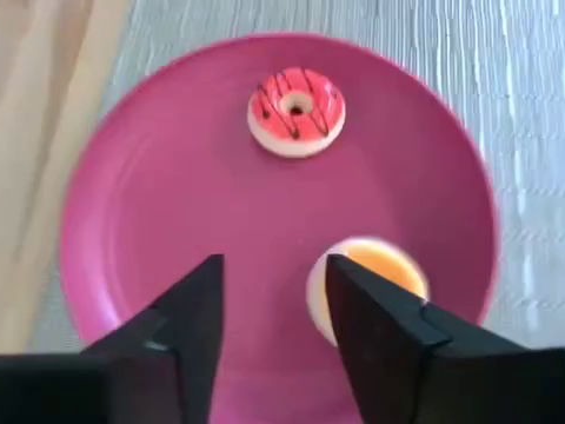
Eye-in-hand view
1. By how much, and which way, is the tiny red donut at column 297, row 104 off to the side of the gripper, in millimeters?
15 millimeters to the right
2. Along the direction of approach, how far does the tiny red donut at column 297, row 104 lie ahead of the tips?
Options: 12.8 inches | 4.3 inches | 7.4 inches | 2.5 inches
4.3 inches
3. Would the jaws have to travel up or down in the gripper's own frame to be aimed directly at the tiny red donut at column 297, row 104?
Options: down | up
up
